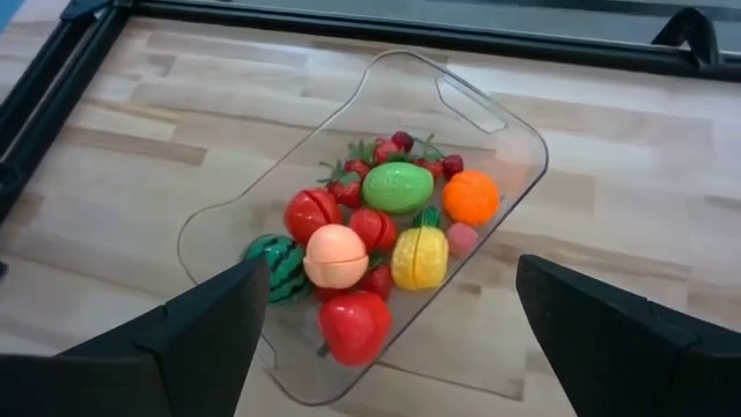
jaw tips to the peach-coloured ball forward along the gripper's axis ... 0.16 m.
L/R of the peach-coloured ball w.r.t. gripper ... Left.
